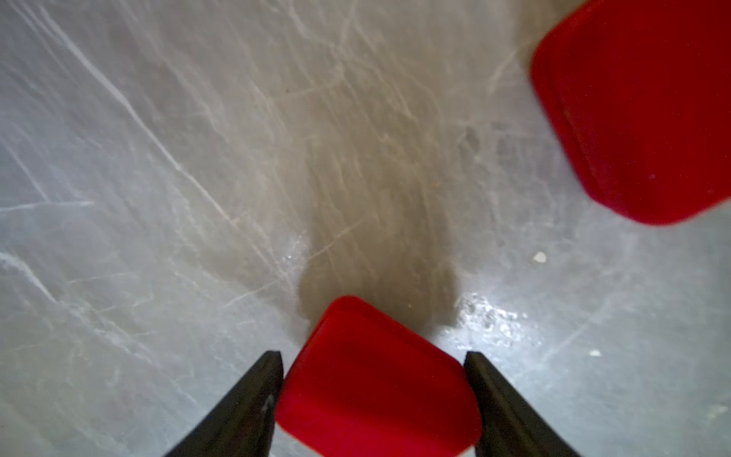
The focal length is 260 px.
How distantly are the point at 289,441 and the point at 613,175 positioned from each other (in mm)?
185

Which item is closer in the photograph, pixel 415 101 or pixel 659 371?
pixel 415 101

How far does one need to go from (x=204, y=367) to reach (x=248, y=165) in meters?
0.105

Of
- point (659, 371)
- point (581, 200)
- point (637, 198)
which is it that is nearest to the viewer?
point (637, 198)

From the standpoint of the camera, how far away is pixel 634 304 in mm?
97

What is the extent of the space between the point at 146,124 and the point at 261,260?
2.38 inches

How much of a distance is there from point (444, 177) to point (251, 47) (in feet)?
0.238

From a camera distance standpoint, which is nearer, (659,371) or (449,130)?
(449,130)

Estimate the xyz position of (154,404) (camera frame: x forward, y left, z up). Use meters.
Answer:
(0.144, 0.121, -0.097)

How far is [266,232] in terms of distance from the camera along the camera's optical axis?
0.329 feet

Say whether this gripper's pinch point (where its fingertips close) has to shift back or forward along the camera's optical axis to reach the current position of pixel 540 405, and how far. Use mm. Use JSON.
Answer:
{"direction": "forward", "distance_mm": 23}

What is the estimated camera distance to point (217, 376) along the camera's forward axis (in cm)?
13.1

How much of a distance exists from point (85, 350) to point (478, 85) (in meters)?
0.216

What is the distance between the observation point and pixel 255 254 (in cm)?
10.4

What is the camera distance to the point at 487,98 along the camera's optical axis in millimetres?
78

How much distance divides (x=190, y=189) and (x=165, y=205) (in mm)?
14

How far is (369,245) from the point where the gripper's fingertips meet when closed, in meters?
0.042

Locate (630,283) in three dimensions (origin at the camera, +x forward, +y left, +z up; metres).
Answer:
(0.094, -0.097, -0.022)

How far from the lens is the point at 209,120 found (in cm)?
8.8

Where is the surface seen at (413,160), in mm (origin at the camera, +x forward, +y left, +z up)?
(86, -15, 19)

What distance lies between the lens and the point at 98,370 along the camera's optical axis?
0.139 metres

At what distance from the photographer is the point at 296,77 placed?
81mm

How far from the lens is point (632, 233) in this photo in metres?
0.088

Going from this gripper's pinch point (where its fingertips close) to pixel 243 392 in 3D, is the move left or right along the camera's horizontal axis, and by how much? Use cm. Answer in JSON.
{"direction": "left", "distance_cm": 3.7}

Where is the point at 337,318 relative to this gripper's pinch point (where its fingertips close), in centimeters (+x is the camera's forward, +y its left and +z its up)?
(-0.8, 1.0, 2.0)

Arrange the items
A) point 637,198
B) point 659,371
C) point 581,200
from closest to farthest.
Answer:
point 637,198 → point 581,200 → point 659,371
